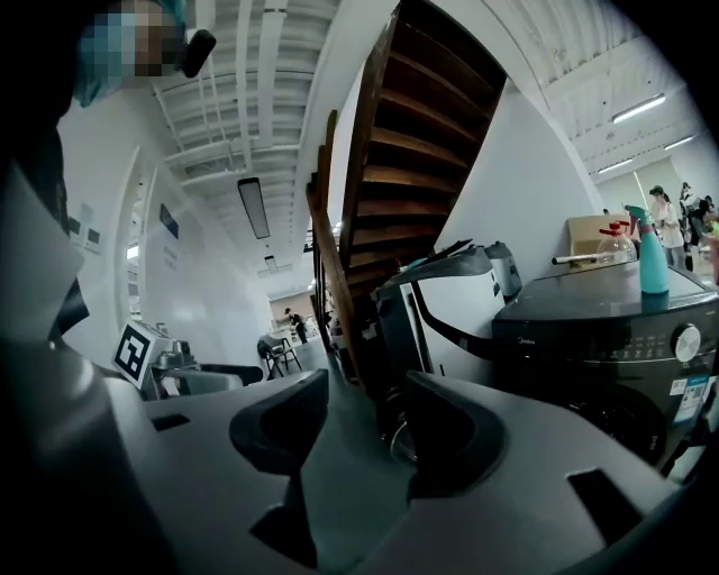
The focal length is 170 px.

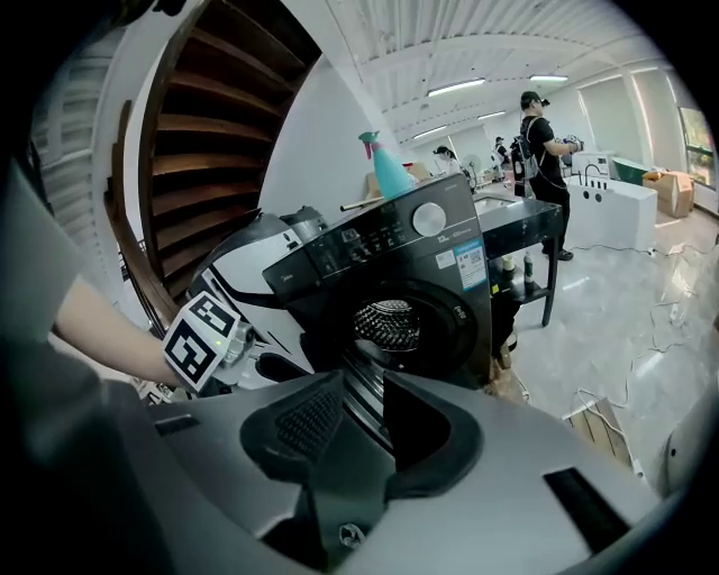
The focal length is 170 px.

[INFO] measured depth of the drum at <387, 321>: 58 cm
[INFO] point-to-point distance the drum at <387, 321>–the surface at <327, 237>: 35 cm
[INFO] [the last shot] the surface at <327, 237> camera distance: 37 cm
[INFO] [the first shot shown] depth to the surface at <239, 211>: 196 cm
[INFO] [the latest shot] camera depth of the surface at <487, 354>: 49 cm
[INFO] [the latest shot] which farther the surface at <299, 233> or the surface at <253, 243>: the surface at <299, 233>
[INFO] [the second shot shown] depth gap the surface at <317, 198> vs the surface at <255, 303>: 90 cm
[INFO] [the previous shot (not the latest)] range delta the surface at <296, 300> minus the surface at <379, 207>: 321 cm
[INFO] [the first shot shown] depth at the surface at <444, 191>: 147 cm
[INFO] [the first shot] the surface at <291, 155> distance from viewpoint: 142 cm
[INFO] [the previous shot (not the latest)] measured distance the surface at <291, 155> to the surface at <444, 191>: 161 cm
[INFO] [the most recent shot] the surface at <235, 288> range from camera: 68 cm
